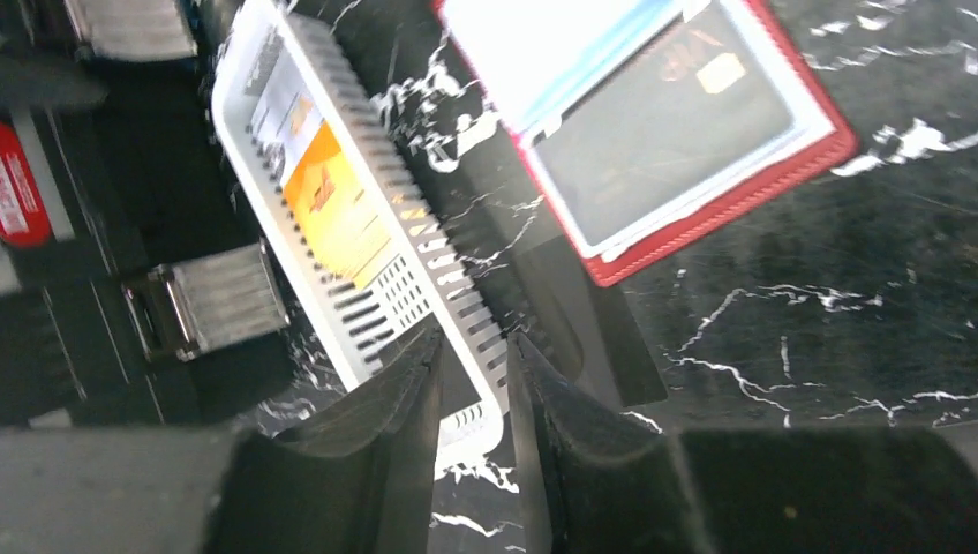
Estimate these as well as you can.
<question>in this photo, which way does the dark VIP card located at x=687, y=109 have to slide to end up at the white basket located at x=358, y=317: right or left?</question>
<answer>left</answer>
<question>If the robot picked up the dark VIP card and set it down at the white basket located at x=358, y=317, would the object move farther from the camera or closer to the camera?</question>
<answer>farther</answer>
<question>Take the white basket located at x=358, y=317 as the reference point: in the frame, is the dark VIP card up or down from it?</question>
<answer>up</answer>
